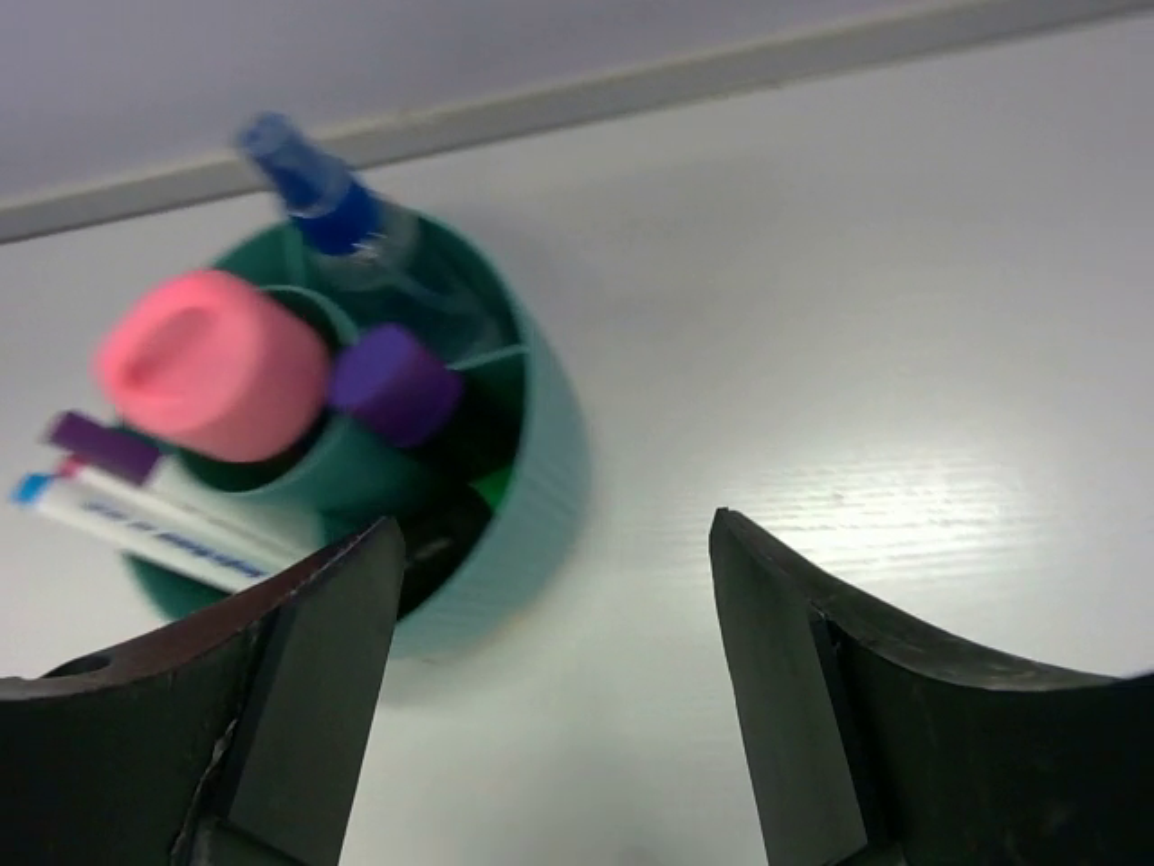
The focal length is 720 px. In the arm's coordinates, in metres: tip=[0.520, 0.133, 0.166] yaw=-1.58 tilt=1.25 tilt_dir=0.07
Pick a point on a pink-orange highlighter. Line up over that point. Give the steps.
Pink-orange highlighter: at (210, 368)
Going straight down, the gripper lands at: (658, 612)
Error right in the picture ≈ -0.074 m
Error up in the picture ≈ 0.037 m
Picture right, in the arm's axes = (cos(yaw), sin(yaw)) = (cos(-1.58), sin(-1.58)) = (-0.009, -1.000)
Picture up, in the arm's axes = (-sin(yaw), cos(yaw)) = (1.000, -0.009)
Move = error right × picture right + error up × picture up = -0.074 × (-0.009, -1.000) + 0.037 × (1.000, -0.009) = (0.038, 0.074) m
New position = tip + move = (0.520, 0.133) + (0.038, 0.074) = (0.558, 0.207) m
Distance to move = √(0.038² + 0.074²) = 0.083 m
Lined up already (within 0.02 m)? 0.083 ≥ 0.02, so no
